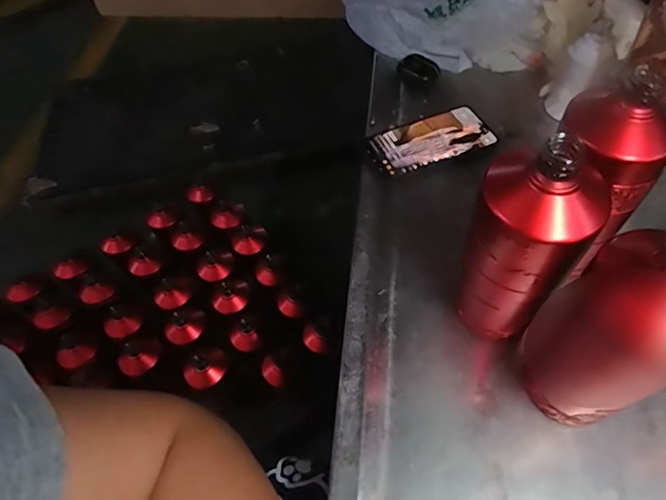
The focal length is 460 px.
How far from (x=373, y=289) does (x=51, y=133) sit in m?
1.632

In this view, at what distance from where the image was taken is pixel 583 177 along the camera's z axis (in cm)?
31.9

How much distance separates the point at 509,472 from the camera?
1.185 ft

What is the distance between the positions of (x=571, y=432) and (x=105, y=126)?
1749 mm

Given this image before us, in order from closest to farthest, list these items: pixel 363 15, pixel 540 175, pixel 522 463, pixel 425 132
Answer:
pixel 540 175 → pixel 522 463 → pixel 425 132 → pixel 363 15

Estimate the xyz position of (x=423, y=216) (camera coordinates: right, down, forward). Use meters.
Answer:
(0.103, -0.037, 0.504)

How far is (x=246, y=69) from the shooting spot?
1.892 m

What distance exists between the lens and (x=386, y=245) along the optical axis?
48.8 centimetres

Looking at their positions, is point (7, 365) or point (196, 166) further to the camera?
point (196, 166)

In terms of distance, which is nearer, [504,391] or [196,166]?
[504,391]

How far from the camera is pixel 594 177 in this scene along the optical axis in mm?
317

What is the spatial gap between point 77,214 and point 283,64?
984 millimetres

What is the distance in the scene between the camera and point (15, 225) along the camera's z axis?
4.904 ft

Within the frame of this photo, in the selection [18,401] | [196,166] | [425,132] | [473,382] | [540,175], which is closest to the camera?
[18,401]

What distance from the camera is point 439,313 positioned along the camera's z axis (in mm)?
448

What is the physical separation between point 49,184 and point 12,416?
151.6cm

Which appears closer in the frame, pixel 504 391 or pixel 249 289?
pixel 504 391

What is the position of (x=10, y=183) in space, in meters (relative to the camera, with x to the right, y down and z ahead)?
(-1.059, -0.223, 1.609)

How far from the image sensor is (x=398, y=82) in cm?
64.7

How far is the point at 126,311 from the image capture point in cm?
99.5

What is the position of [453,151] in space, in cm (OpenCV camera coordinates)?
(14.8, -12.0, 54.2)

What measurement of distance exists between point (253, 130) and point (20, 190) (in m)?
0.787

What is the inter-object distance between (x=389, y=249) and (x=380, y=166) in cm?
10.9
